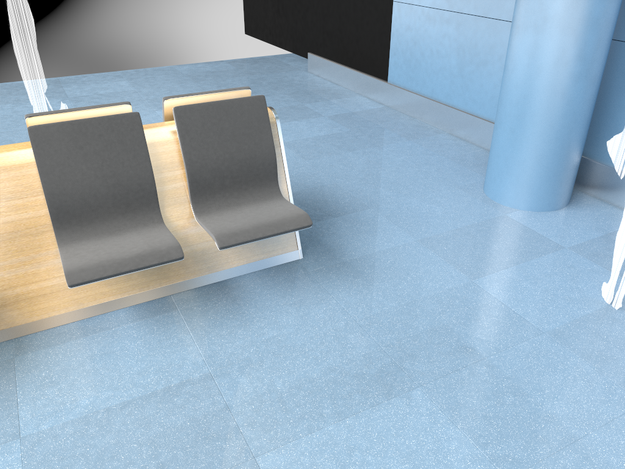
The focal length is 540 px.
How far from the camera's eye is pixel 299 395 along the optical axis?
2207 mm

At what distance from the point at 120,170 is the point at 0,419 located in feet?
3.82

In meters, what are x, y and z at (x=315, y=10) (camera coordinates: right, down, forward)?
(0.04, -3.07, 7.42)

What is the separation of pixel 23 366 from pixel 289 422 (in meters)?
1.21

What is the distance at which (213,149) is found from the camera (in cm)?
275

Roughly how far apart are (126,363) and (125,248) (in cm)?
51

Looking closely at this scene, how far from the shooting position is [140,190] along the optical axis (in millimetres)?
2626

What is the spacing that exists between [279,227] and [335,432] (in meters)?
1.01

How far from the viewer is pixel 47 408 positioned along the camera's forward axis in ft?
7.03

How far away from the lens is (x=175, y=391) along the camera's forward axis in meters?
2.23

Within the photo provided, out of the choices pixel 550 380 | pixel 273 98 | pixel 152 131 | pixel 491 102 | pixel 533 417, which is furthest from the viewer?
pixel 273 98

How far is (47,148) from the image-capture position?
2.43 metres

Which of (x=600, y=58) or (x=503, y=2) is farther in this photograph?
(x=503, y=2)

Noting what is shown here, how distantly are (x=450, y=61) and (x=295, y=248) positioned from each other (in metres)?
2.75

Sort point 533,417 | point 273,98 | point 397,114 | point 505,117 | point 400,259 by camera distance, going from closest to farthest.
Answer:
point 533,417, point 400,259, point 505,117, point 397,114, point 273,98

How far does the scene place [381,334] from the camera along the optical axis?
254 cm

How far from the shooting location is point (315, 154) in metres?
4.56

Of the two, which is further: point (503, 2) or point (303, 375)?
point (503, 2)

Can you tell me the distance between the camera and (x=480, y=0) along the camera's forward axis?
4.39 m

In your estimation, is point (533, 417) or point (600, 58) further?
point (600, 58)

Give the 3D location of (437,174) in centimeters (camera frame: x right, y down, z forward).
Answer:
(97, -46, 419)

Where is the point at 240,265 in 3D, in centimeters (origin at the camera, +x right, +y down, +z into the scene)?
(-40, 17, 296)

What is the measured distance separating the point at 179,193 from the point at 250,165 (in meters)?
0.40
